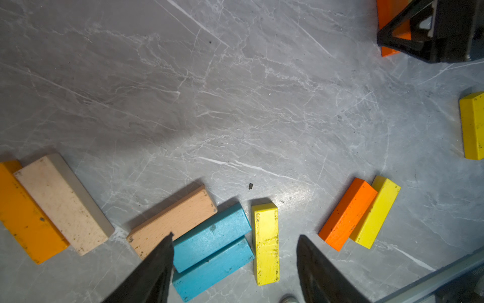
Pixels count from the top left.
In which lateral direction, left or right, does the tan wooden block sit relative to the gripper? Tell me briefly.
From what I can see, left.
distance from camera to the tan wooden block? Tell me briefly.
Maybe 0.173 m.
